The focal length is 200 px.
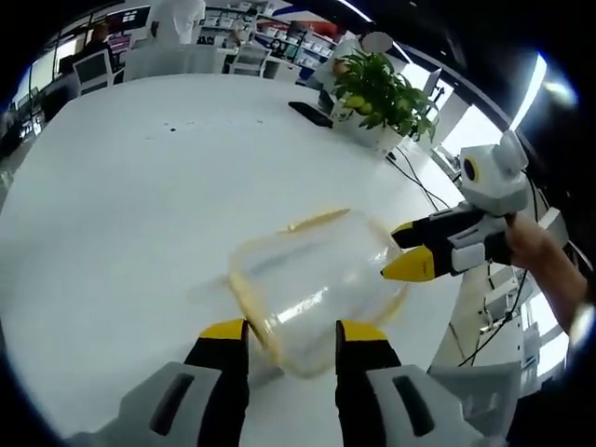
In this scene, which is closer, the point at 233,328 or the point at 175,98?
the point at 233,328

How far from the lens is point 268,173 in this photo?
309 millimetres

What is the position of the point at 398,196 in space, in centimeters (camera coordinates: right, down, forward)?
(27.1, -8.8, 46.3)

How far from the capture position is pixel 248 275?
0.187m

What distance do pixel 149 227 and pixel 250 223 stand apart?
0.408ft

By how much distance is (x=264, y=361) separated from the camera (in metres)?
0.152

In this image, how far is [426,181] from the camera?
0.722 m

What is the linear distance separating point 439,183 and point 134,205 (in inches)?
47.66

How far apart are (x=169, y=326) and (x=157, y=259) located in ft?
0.229

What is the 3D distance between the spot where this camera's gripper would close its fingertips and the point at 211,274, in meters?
0.101

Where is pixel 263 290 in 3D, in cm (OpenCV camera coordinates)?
(-3.0, 5.6, 17.7)

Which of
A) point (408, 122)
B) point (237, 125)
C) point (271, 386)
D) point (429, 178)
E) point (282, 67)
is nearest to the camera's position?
point (271, 386)

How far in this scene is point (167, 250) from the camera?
0.175m

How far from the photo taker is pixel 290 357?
156mm

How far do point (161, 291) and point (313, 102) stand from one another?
33.95 inches

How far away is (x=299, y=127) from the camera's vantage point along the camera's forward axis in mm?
481

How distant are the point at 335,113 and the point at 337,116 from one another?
0.064ft

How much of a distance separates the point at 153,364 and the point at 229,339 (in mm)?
116

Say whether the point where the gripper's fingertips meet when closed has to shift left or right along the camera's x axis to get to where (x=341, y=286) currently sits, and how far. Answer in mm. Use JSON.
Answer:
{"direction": "right", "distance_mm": 56}

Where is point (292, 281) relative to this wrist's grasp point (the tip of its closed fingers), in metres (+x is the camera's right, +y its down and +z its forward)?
(0.001, 0.001, 0.071)

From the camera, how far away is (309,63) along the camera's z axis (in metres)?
3.620

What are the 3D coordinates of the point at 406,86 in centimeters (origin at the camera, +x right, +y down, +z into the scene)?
(34.0, -43.9, 40.4)

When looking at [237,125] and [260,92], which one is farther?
[260,92]

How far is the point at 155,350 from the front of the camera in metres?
0.117

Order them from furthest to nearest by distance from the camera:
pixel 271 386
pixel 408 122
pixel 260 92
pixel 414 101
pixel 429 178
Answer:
pixel 429 178 → pixel 260 92 → pixel 408 122 → pixel 414 101 → pixel 271 386

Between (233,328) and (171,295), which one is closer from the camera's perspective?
(233,328)

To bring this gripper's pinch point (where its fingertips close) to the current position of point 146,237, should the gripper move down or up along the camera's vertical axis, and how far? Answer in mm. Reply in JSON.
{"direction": "up", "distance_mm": 42}
